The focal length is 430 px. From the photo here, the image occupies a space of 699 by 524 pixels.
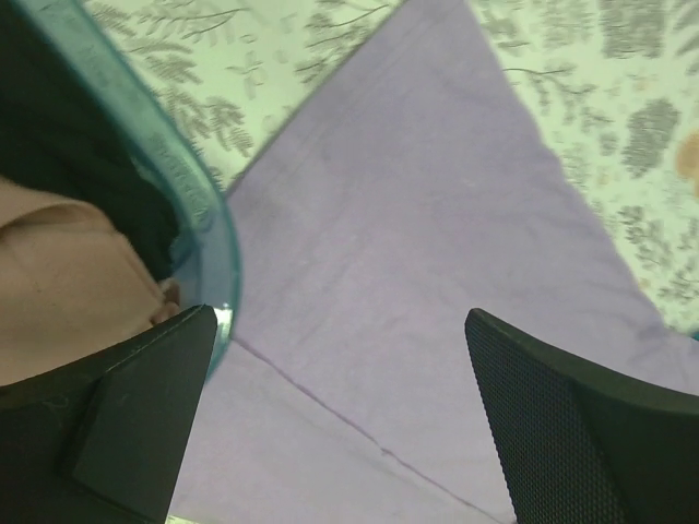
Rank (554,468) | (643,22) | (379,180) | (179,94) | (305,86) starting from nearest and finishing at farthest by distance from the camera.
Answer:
(554,468)
(179,94)
(305,86)
(379,180)
(643,22)

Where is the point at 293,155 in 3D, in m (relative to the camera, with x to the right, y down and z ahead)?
(-0.026, -0.061, 0.238)

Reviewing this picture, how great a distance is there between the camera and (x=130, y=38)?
19.4 centimetres

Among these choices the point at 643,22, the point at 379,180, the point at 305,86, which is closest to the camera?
the point at 305,86

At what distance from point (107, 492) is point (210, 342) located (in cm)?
6.5

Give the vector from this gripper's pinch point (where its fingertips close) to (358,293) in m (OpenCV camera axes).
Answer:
(0.013, 0.000, 0.134)

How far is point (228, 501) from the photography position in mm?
300

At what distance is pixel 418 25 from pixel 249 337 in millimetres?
208

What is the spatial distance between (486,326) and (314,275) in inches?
5.93

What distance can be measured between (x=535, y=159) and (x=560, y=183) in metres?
0.03

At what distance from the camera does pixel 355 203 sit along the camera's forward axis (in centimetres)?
26.1

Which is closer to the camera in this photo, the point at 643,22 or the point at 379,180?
the point at 379,180

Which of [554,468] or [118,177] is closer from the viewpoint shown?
[554,468]

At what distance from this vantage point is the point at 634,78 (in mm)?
309

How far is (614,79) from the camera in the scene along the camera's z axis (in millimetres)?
303

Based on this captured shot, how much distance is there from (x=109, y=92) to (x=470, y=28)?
0.659 ft

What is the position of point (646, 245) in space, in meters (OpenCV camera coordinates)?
(0.271, -0.019, 0.376)

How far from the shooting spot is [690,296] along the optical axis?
1.404 feet

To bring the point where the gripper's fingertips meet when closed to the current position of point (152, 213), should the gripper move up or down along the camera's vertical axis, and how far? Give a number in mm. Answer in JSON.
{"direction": "up", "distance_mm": 45}

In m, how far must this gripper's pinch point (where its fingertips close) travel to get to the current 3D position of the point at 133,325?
0.12

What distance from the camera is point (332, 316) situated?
0.28 m

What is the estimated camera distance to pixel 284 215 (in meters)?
0.25

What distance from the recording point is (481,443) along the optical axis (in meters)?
0.38

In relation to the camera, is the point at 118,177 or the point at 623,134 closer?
the point at 118,177

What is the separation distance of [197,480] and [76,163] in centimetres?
21.2

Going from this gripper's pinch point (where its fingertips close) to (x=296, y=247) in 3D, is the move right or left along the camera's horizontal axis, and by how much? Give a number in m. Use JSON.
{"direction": "left", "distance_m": 0.025}

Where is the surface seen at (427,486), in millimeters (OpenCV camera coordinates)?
(76, 194, 375)
